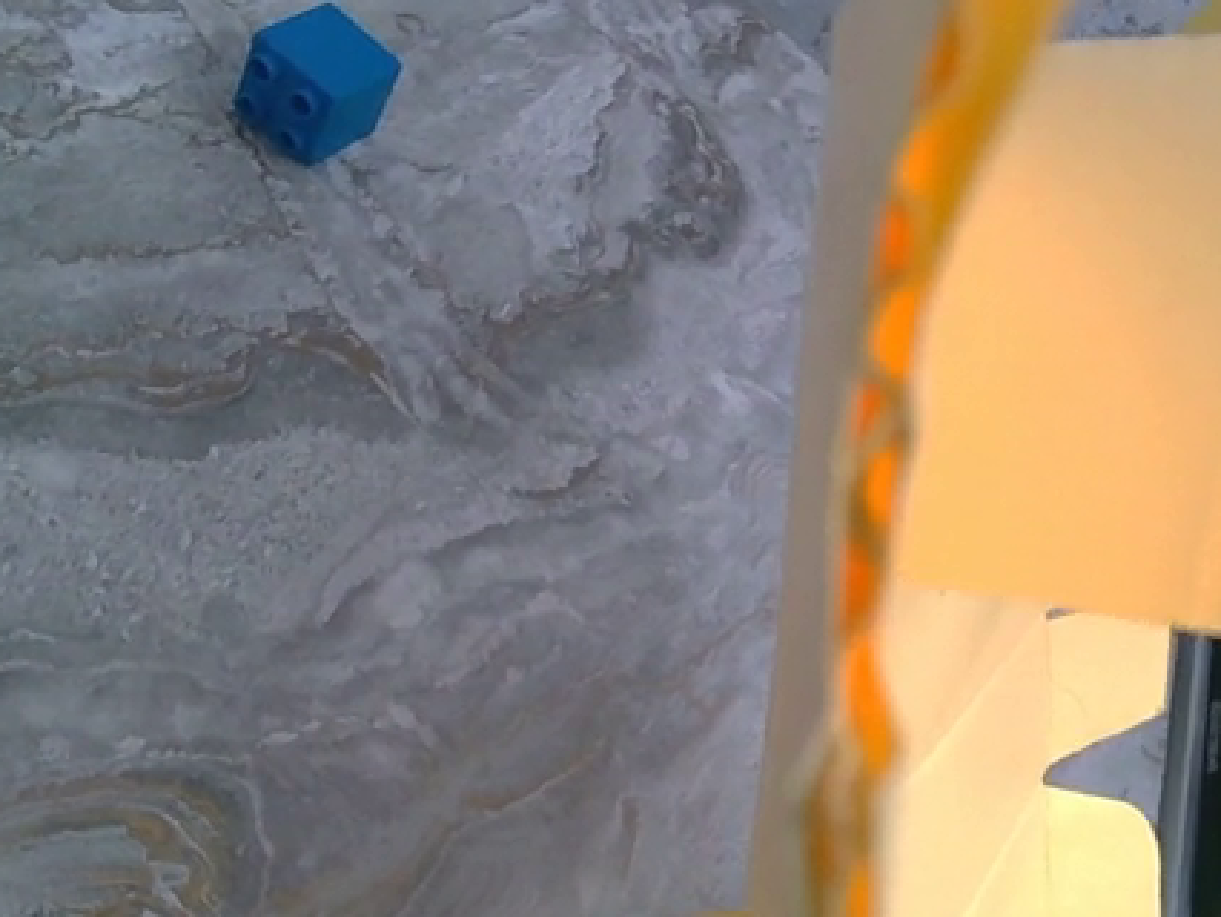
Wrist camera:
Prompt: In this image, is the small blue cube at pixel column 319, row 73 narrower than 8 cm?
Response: Yep

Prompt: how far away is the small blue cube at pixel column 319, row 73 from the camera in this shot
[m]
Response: About 0.358 m.

